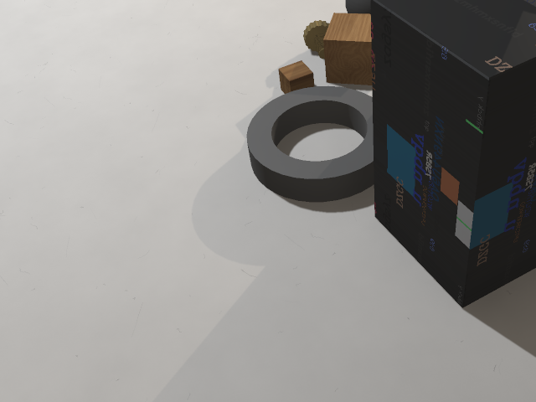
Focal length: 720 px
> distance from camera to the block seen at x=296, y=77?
Approx. 62.6 centimetres
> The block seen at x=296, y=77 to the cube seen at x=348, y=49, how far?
Approx. 5.1 centimetres
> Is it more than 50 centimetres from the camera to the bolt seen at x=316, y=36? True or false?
True
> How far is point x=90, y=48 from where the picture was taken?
Approx. 74.5 centimetres
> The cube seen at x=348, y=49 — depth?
Approx. 62.4 centimetres
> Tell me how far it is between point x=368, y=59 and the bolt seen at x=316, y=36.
Approx. 7.4 centimetres
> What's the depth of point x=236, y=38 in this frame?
Approx. 72.7 centimetres
